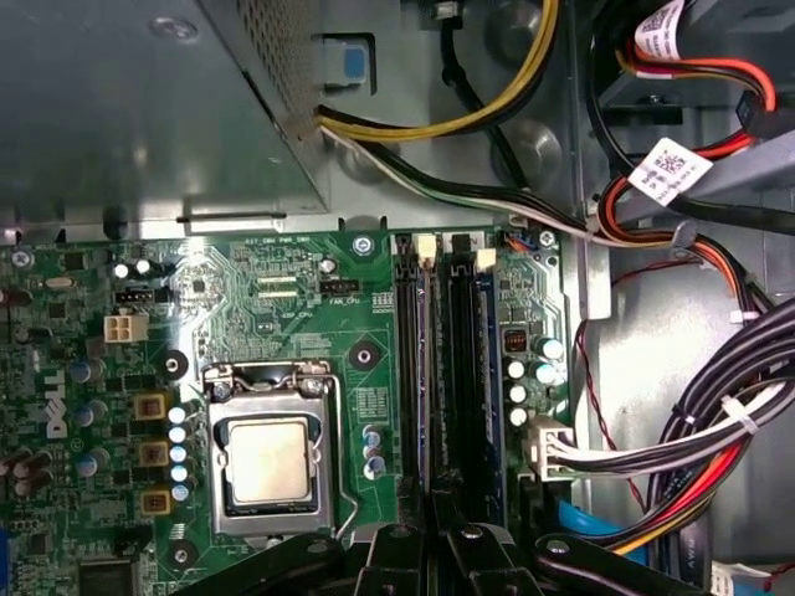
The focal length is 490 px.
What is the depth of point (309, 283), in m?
0.195
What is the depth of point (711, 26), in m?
0.141
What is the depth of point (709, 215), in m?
0.133
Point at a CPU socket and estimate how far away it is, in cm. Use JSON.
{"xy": [268, 406], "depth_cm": 18.9}
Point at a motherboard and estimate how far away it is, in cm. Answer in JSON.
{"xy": [216, 397], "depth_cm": 19.0}
